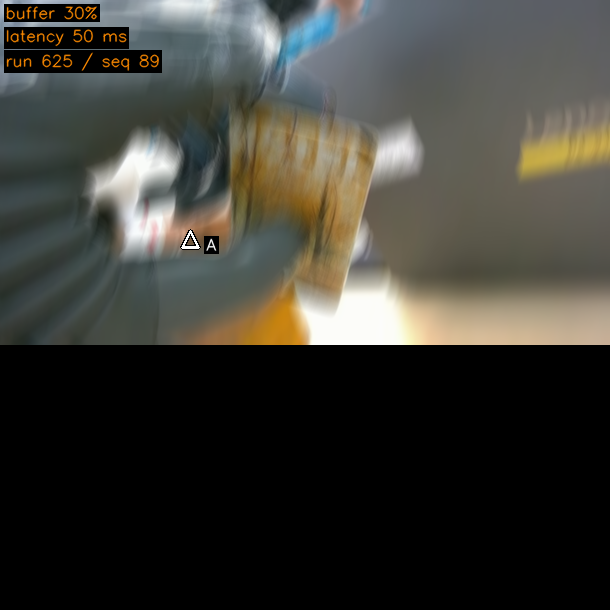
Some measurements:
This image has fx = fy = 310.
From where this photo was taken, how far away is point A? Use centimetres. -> 31.3cm
